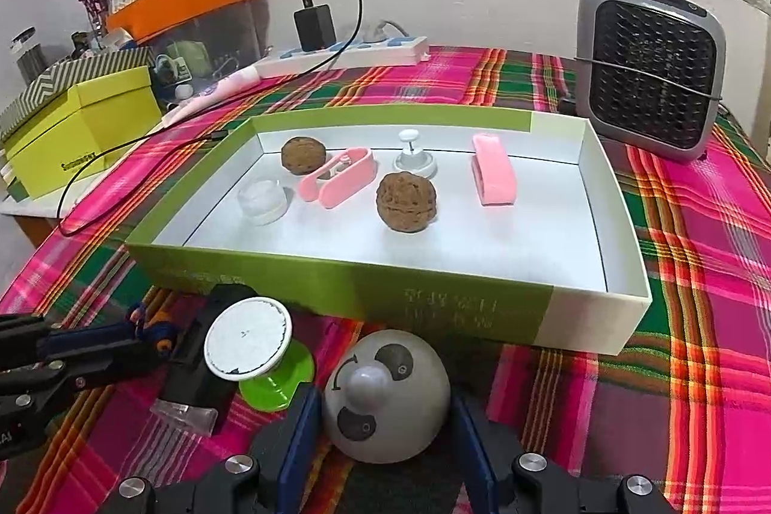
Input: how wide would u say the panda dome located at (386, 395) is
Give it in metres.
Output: 0.039 metres
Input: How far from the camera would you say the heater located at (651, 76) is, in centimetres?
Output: 16.7 centimetres
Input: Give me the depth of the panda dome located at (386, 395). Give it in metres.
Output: 0.108 metres
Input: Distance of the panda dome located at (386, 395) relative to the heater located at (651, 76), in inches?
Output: 10.5 inches
